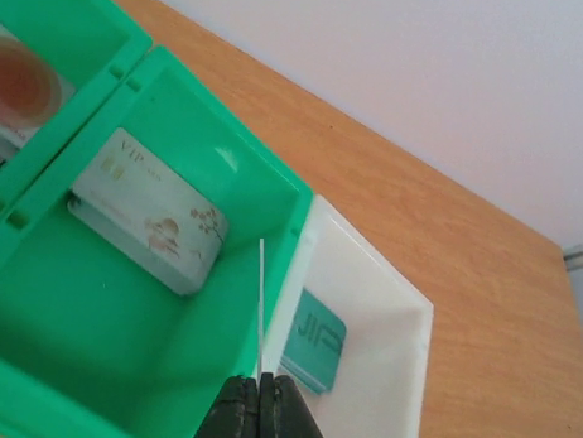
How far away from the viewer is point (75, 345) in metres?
0.24

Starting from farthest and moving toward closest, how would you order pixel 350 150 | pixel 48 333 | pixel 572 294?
1. pixel 572 294
2. pixel 350 150
3. pixel 48 333

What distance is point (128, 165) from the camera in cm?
27.7

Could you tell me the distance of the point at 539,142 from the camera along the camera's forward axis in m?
0.56

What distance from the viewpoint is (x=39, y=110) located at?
0.25m

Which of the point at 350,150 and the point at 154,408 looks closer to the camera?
the point at 154,408

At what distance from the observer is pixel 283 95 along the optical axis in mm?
439

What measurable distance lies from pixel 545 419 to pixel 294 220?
18.57 inches

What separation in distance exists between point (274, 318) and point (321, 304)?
0.394ft

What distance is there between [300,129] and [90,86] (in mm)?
249

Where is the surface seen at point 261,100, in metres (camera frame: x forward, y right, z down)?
(0.417, -0.025, -0.100)

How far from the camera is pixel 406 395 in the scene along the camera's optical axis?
0.30 metres

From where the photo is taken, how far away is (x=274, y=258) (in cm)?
25.9

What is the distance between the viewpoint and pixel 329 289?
34.4cm

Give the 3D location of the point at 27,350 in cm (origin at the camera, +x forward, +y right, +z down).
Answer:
(22.6, -12.7, 6.3)

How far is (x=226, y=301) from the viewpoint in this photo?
0.26m

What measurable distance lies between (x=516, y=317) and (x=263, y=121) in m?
0.41

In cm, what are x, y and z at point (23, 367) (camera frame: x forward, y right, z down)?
(22.2, -12.7, 7.0)

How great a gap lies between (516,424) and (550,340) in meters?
0.18

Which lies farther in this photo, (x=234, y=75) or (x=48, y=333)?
(x=234, y=75)

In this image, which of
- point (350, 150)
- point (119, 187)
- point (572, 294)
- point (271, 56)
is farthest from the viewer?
point (572, 294)

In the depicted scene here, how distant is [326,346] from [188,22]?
10.59 inches

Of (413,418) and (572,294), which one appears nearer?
(413,418)
